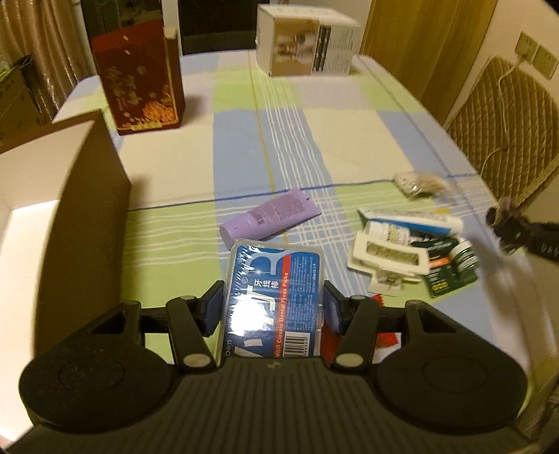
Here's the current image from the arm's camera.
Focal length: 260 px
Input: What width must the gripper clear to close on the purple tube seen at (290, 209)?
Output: 33 mm
